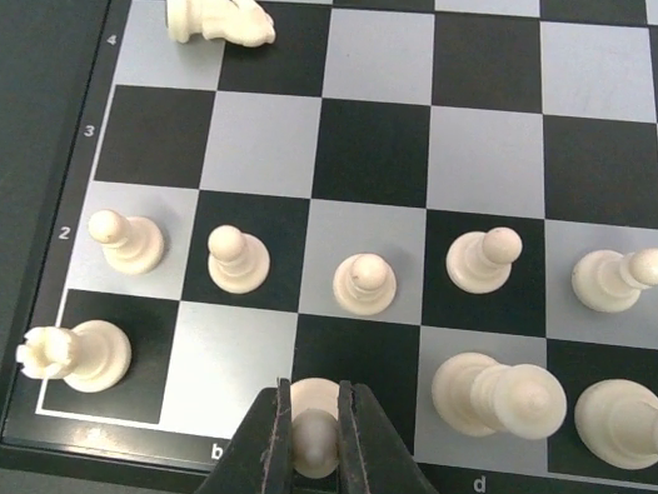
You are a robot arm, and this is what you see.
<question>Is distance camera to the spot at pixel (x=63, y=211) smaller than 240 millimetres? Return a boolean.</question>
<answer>True</answer>
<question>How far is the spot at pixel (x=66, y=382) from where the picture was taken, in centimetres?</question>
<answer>11.8 centimetres</answer>
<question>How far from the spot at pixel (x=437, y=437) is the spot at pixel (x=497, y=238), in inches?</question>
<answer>2.0 inches</answer>
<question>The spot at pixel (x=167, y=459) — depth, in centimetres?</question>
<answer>11.8 centimetres</answer>
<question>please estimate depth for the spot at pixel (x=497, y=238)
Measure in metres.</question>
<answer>0.109 metres</answer>
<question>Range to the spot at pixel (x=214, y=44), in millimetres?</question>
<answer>148 millimetres</answer>
